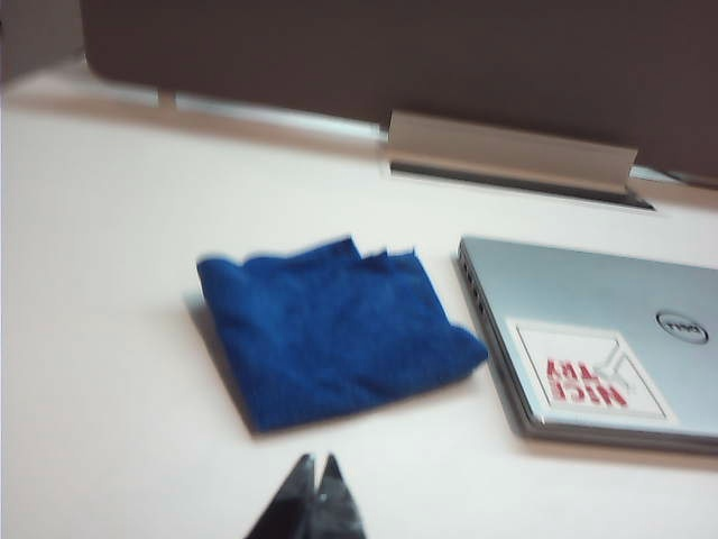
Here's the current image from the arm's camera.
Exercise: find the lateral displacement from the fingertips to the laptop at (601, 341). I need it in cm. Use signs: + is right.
17.9
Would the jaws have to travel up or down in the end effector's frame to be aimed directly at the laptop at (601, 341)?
down
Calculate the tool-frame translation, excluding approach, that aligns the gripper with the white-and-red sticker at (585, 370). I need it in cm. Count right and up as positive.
(15.3, -14.6)
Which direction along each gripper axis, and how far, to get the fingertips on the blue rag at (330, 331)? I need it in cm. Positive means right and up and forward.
(-1.9, -12.3, 21.6)
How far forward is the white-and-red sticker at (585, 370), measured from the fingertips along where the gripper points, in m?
0.206
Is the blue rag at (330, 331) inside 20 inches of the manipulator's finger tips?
Yes.
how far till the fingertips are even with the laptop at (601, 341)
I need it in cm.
24.3
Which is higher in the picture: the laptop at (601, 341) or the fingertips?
The laptop at (601, 341).
